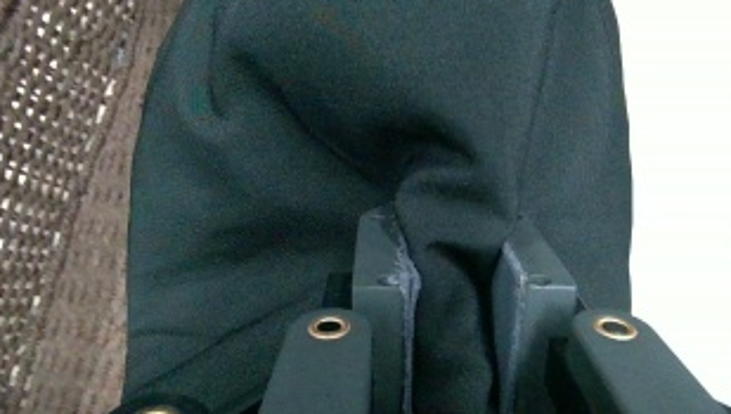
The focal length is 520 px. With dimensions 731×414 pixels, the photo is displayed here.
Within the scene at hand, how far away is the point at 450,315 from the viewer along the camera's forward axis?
0.271 ft

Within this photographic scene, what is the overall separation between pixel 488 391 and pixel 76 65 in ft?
1.341

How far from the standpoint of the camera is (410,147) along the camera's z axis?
3.58 inches

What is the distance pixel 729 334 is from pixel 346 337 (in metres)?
0.365

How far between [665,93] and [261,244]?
367 mm

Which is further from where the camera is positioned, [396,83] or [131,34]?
[131,34]

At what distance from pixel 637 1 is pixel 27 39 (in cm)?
43.5

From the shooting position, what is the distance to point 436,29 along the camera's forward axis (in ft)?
0.281

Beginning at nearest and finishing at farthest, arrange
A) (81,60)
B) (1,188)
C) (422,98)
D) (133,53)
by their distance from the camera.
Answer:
(422,98) < (1,188) < (81,60) < (133,53)

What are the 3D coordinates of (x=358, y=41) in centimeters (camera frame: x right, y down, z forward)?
(-0.1, -2.8, 8.6)

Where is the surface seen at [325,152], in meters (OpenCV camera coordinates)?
(-0.008, -0.011, 0.103)

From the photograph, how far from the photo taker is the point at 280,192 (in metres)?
0.104

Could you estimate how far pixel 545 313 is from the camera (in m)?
0.074

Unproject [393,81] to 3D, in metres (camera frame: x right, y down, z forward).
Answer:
(0.005, -0.021, 0.085)

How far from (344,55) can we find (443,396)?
0.190 ft

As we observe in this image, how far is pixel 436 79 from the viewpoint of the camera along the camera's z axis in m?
0.085

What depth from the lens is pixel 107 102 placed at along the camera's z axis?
42.5cm

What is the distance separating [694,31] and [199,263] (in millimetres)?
412

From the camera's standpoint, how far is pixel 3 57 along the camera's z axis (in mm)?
331

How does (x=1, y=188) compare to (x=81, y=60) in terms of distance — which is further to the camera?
(x=81, y=60)

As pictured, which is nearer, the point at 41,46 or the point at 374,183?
the point at 374,183

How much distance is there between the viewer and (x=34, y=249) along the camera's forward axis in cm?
38.4

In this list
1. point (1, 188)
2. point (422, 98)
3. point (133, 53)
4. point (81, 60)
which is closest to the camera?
point (422, 98)
